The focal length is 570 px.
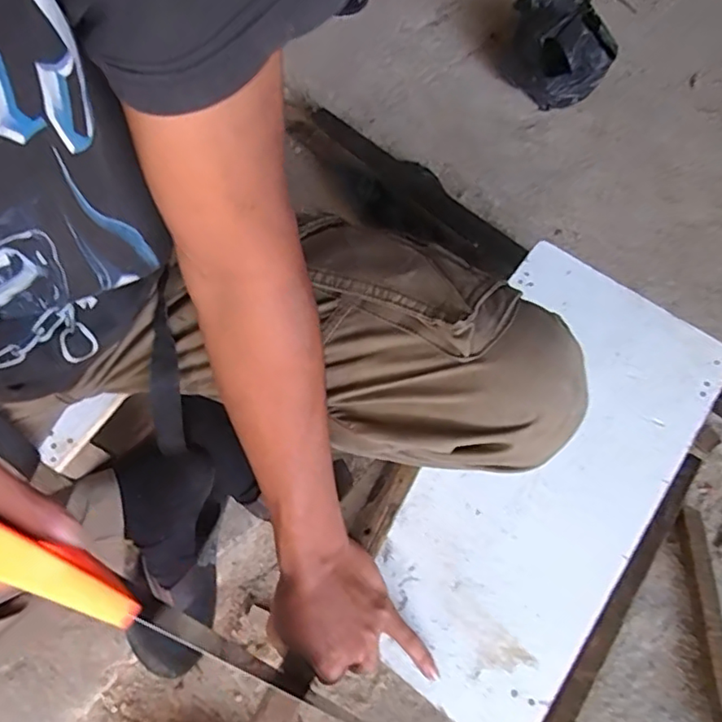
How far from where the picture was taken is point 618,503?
52.2 centimetres

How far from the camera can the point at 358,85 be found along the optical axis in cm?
100.8

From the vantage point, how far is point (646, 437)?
0.544 metres

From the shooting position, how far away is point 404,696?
68.2 cm

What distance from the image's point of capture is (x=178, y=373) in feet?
1.528

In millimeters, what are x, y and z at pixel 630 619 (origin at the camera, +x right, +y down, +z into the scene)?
(334, 320, 730)

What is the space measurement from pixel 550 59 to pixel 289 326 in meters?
0.756

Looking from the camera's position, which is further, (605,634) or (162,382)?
(605,634)

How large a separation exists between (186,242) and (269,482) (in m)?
0.180

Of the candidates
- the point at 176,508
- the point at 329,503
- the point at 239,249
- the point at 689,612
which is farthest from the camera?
the point at 689,612

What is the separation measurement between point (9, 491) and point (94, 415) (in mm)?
312

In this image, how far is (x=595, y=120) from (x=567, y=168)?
0.132 meters

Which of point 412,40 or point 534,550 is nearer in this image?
point 534,550

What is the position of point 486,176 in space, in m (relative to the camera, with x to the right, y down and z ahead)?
(0.205, -0.303, 0.937)

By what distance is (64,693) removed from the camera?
2.191ft

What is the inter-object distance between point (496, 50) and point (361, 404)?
0.898 metres

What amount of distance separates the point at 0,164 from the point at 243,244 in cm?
10.9

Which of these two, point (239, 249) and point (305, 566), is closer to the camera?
point (239, 249)

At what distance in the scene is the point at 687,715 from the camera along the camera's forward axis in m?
0.693

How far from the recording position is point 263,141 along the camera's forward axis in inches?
9.97

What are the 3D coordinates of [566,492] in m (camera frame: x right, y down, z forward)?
(0.185, 0.119, 0.527)

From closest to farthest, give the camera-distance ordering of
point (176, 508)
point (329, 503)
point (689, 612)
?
point (329, 503)
point (176, 508)
point (689, 612)

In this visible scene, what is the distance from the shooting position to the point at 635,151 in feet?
3.047
